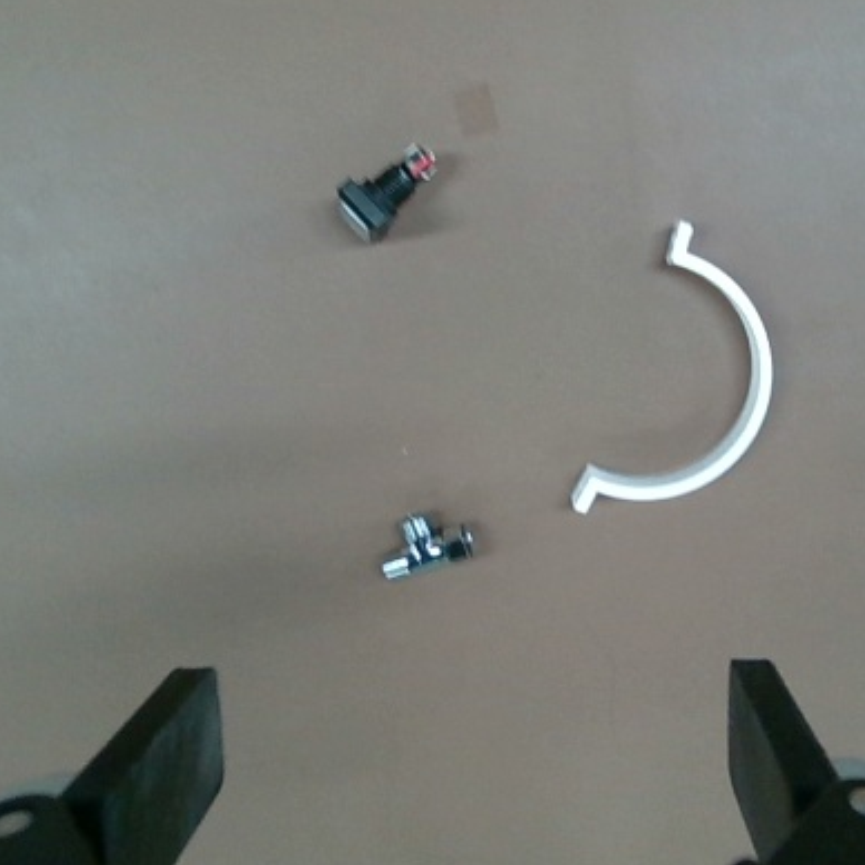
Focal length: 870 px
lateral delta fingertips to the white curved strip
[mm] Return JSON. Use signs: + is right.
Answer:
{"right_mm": 52}
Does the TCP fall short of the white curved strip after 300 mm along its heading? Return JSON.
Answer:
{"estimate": true}
